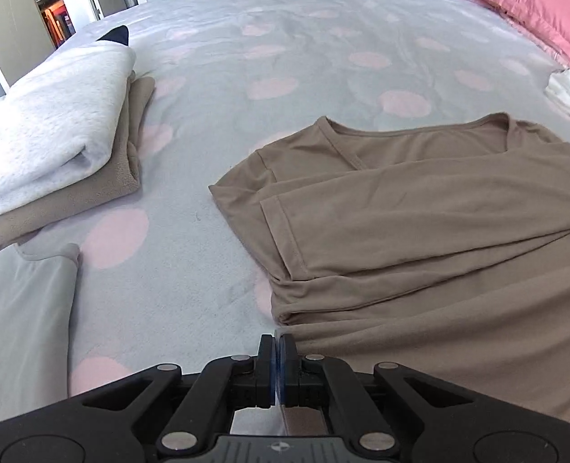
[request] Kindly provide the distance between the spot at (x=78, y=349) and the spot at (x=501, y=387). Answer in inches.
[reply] Roughly 12.5 in.
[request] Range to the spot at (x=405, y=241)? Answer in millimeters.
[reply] About 247 mm from the camera.
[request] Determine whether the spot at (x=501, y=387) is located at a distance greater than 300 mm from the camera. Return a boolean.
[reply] False
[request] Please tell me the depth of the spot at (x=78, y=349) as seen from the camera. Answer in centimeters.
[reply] The depth is 22.2 cm.
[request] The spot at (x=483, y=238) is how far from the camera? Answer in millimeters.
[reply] About 247 mm from the camera.
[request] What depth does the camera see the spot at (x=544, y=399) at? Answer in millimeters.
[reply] The camera is 167 mm from the spot at (x=544, y=399).
